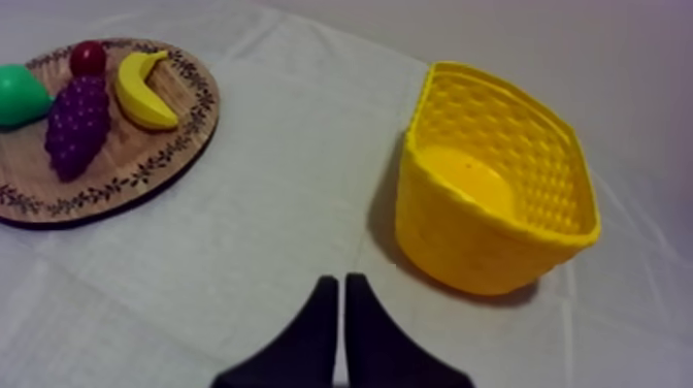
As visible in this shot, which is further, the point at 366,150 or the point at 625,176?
the point at 625,176

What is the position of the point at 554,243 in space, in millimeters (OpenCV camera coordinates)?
(139, 34, 259)

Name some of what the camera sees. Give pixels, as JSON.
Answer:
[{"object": "basket", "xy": [496, 206]}]

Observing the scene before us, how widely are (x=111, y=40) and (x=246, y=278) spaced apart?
1.262 feet

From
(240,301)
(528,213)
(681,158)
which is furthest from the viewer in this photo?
(681,158)

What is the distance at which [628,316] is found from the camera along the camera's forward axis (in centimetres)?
37.2

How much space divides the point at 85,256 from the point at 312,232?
0.616 feet

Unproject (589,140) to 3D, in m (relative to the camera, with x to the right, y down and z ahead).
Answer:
(0.409, -0.097, 0.618)

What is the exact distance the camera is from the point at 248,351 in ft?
0.811

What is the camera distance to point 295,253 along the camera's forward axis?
12.30 inches

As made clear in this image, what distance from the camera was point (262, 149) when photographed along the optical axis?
1.243 ft

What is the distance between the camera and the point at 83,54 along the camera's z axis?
34.7 centimetres

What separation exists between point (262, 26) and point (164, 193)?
35.0 cm

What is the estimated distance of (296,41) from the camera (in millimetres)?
543

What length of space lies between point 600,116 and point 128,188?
0.689m

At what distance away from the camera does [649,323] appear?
0.374m

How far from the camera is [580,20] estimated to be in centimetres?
51.2

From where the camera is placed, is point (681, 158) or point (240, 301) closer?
point (240, 301)
